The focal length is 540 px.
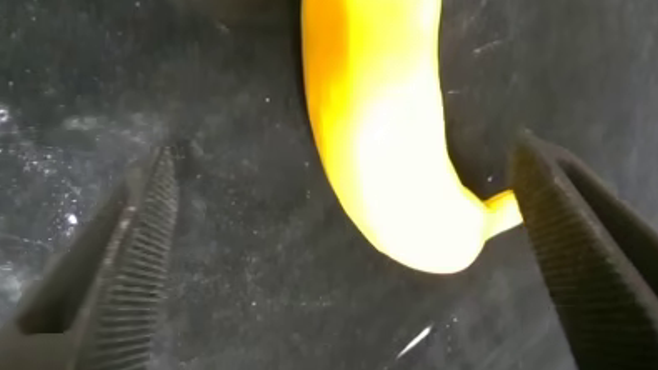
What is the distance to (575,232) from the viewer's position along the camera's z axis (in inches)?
3.67

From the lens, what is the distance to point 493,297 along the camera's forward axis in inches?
9.83

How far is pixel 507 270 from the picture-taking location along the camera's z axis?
249 mm

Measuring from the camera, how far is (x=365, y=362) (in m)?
0.217

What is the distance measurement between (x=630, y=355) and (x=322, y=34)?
10.1 centimetres

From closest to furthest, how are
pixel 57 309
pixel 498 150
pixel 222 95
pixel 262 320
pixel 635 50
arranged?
pixel 57 309
pixel 222 95
pixel 262 320
pixel 498 150
pixel 635 50

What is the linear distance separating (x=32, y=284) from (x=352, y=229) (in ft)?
0.335

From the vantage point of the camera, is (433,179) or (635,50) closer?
(433,179)

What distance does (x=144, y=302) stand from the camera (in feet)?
0.308

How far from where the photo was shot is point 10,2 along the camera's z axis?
115mm

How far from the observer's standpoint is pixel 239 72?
5.90 inches

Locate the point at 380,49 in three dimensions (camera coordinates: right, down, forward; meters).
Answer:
(0.013, -0.035, 0.141)

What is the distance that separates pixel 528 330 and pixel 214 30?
0.218 meters

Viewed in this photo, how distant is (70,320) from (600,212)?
87 millimetres

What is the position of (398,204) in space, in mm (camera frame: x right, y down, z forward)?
(21, 6, 164)

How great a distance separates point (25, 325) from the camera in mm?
74

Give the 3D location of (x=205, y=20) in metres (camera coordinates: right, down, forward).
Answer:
(-0.033, -0.043, 0.140)

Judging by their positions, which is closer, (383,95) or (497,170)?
(383,95)

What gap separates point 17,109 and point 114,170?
2.8 centimetres

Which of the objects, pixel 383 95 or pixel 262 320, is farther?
pixel 262 320

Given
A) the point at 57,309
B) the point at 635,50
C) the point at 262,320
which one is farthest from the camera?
the point at 635,50

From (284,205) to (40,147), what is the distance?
0.241 ft

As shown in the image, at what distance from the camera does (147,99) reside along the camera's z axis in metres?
0.138
